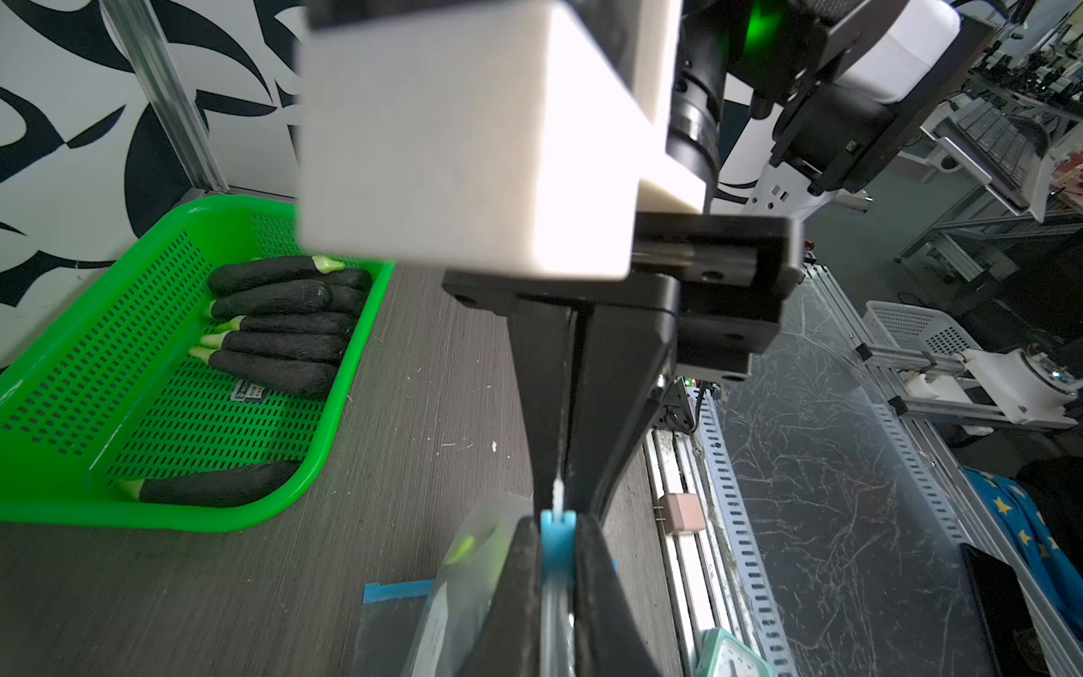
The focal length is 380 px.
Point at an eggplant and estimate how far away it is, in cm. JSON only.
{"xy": [302, 294], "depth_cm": 46.4}
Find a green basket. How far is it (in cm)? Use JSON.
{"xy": [114, 410], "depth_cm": 38.7}
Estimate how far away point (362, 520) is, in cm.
40.0
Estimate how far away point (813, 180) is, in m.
0.36
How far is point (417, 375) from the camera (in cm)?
51.4
